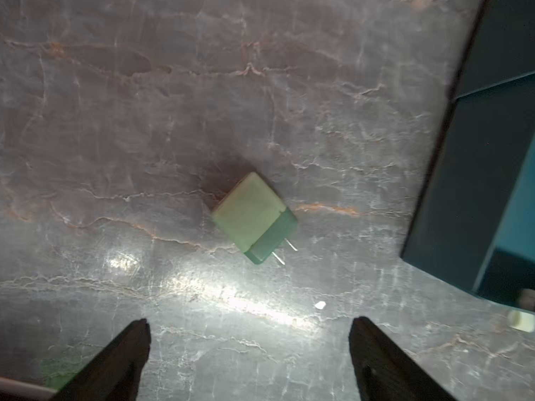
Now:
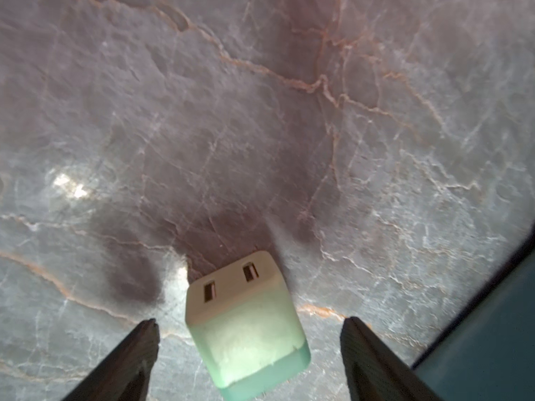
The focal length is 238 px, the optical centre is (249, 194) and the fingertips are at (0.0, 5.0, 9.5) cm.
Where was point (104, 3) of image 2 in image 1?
[132, 76]
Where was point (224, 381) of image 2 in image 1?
[246, 246]
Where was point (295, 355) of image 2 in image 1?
[282, 216]
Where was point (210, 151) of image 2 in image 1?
[203, 126]
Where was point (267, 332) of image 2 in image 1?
[259, 207]
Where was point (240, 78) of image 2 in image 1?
[206, 83]
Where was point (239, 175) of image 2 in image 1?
[223, 134]
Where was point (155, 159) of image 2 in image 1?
[176, 141]
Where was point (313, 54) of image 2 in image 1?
[239, 55]
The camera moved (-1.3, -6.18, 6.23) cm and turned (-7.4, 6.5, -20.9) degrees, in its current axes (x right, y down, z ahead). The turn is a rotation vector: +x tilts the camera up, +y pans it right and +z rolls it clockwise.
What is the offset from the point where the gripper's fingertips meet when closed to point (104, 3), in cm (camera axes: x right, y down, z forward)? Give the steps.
In image 1: (132, 76)
Lens distortion: small, but non-square pixels can throw off triangulation
Depth ≈ 7.6 cm
Right of the camera ≈ -4.7 cm
Down from the camera ≈ -5.8 cm
From the fingertips = (right, down, depth) - fingertips = (-4.7, -5.8, 7.6) - (0.0, 5.0, 9.5) = (-4.7, -10.8, -1.9) cm
Would closing now pinch that exact spot? no
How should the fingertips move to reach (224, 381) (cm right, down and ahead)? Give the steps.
In image 1: (246, 246)
Lens distortion: small
With the camera's turn undone = (246, 246) rotated by (7.4, -6.5, 20.9) degrees = (207, 206)
Shift in y = 206 - 381 = -175 px
Pixels from centre = 206 - 194 = 12 px
Depth = (focal length * move down - pixels from centre * move ahead) / shift = (238 * (-6.18) - 12 * 6.23) / (-175) = (-1470.84 - 74.76) / (-175) = -1545.6 / (-175) = 8.8 cm
Right of the camera ≈ -0.9 cm
Down from the camera ≈ 6.5 cm
From the fingertips = (right, down, depth) - fingertips = (-0.9, 6.5, 8.8) - (0.0, 5.0, 9.5) = (-0.9, 1.5, -0.7) cm
Would closing now pinch that exact spot? yes
